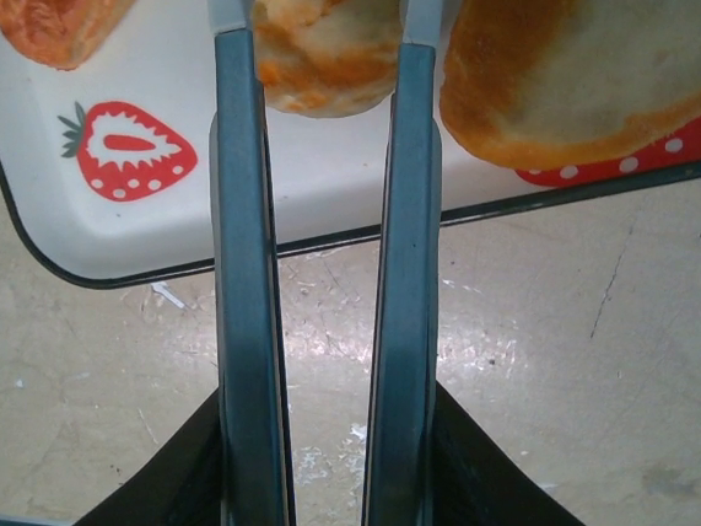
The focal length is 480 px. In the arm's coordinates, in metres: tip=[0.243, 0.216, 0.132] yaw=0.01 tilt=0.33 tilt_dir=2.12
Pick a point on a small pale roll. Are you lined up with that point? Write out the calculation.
Small pale roll: at (325, 10)
Spot straight below the gripper: (329, 402)
Offset right in the picture ≈ -0.011 m
Offset up in the picture ≈ 0.088 m
Picture right, in the arm's axes = (cos(yaw), sin(yaw)) = (cos(0.01), sin(0.01)) = (1.000, 0.010)
Picture up, in the arm's axes = (-sin(yaw), cos(yaw)) = (-0.010, 1.000)
Move = offset right · picture right + offset up · picture up = -0.011 · (1.000, 0.010) + 0.088 · (-0.010, 1.000) = (-0.012, 0.088) m
New position = tip + move = (0.243, 0.216) + (-0.012, 0.088) = (0.231, 0.304) m
Distance to move = √((-0.012)² + 0.088²) = 0.089 m
Lined up (within 0.02 m)? 0.089 ≥ 0.02, so no
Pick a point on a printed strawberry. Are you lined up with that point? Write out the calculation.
Printed strawberry: at (131, 157)
Spot straight below the gripper: (329, 402)
Offset right in the picture ≈ -0.115 m
Offset up in the picture ≈ 0.044 m
Picture right, in the arm's axes = (cos(yaw), sin(yaw)) = (cos(0.01), sin(0.01)) = (1.000, 0.010)
Picture up, in the arm's axes = (-sin(yaw), cos(yaw)) = (-0.010, 1.000)
Move = offset right · picture right + offset up · picture up = -0.115 · (1.000, 0.010) + 0.044 · (-0.010, 1.000) = (-0.115, 0.043) m
New position = tip + move = (0.243, 0.216) + (-0.115, 0.043) = (0.128, 0.259) m
Distance to move = √((-0.115)² + 0.043²) = 0.123 m
Lined up (within 0.02 m)? 0.123 ≥ 0.02, so no
